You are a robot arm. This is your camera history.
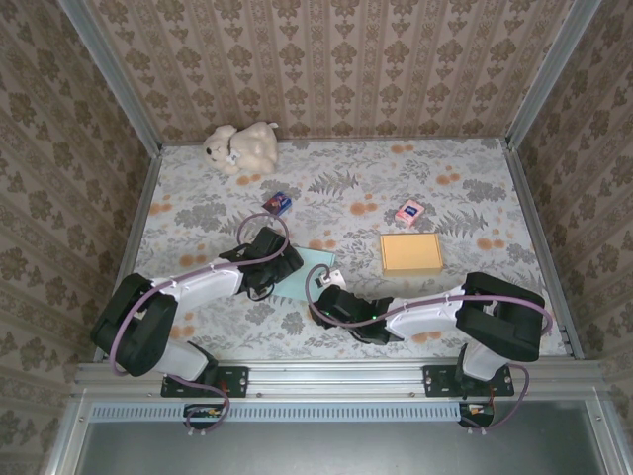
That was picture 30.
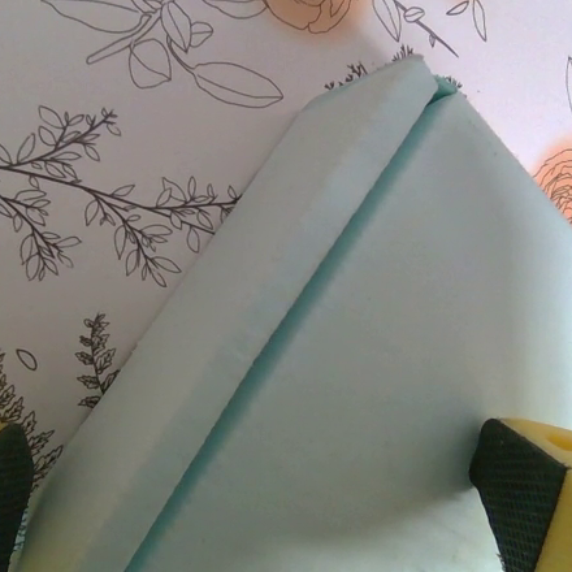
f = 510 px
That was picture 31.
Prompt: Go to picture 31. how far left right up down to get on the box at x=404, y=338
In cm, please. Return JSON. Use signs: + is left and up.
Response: {"left_cm": -2.5, "up_cm": 2.4}

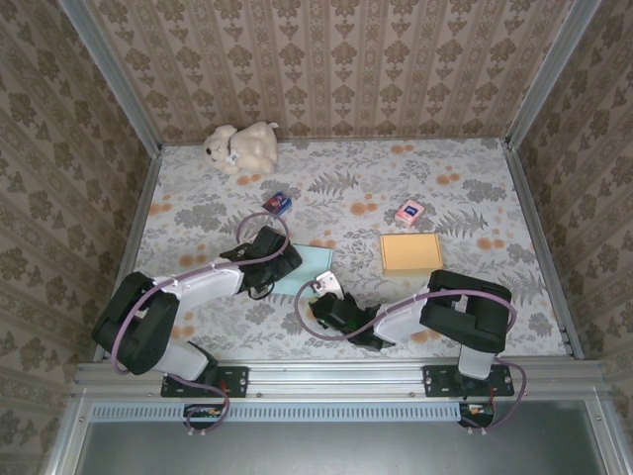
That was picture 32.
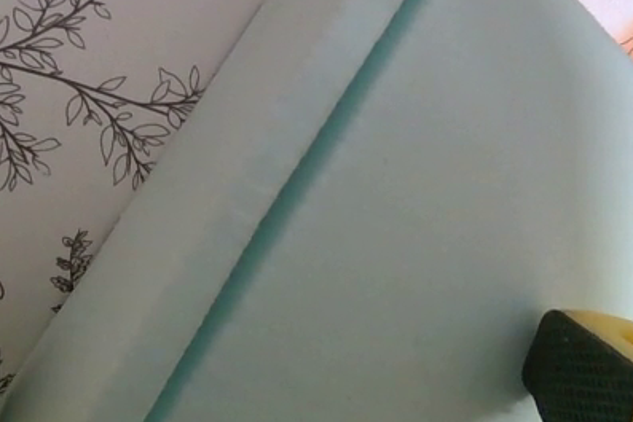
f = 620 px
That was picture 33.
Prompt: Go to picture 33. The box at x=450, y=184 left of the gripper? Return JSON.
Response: {"estimate": false}

